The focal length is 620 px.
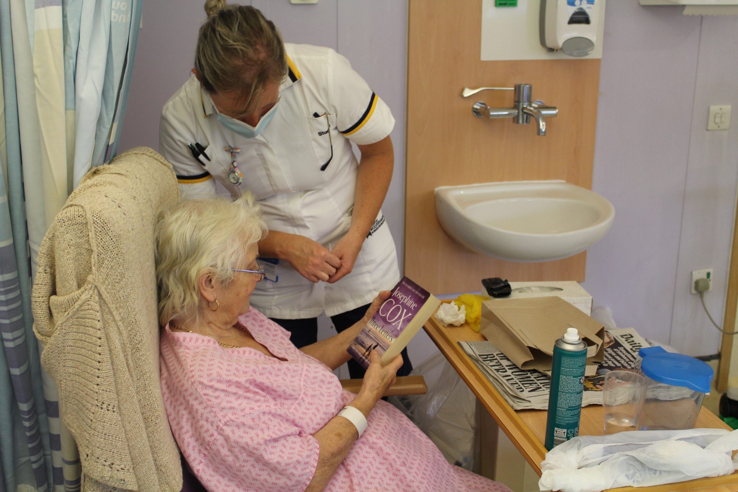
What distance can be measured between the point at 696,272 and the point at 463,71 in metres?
1.49

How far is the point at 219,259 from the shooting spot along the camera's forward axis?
1.26 meters

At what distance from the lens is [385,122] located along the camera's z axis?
5.67 feet

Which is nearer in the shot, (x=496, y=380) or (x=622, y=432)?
(x=622, y=432)

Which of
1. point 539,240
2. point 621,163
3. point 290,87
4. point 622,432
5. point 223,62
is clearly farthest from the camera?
point 621,163

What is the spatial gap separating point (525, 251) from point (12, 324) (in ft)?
4.97

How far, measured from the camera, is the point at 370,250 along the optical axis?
188 centimetres

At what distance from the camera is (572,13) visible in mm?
2195

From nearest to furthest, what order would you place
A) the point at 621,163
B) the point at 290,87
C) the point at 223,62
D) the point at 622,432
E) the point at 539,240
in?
1. the point at 622,432
2. the point at 223,62
3. the point at 290,87
4. the point at 539,240
5. the point at 621,163

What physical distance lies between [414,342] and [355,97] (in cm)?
130

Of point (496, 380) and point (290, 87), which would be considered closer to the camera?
point (496, 380)

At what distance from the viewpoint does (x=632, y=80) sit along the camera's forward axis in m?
2.49

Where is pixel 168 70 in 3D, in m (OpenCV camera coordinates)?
(-0.69, -0.60, 2.13)

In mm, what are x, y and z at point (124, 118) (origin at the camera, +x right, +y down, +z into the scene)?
(-860, -450, 2180)

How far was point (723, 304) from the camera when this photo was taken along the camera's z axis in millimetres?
2941

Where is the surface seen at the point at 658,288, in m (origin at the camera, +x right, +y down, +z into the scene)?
(1.32, 0.19, 2.83)

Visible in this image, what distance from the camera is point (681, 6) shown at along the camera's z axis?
2.43 meters

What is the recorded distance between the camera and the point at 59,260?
2.95 ft

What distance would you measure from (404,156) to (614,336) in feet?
3.81

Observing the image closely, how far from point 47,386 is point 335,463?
0.59 meters

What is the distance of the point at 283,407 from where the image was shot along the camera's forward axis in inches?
47.8

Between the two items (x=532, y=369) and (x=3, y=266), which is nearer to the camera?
(x=3, y=266)

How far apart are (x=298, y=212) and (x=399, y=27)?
2.96 feet
